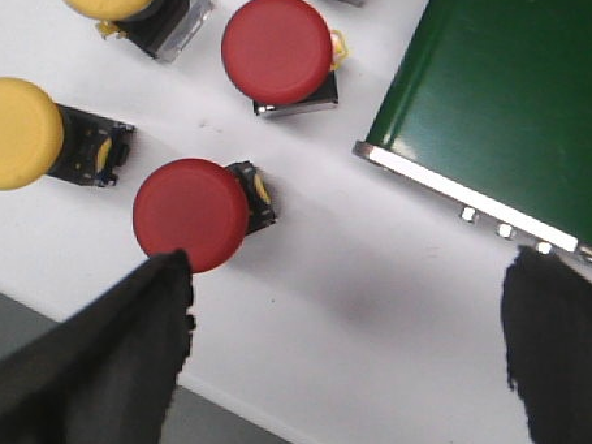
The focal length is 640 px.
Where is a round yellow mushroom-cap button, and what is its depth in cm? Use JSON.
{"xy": [5, 136], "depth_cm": 21.5}
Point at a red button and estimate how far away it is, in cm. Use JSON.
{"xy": [277, 55], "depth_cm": 21.7}
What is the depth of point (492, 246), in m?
0.28
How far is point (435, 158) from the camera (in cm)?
21.7
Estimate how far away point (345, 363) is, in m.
0.28
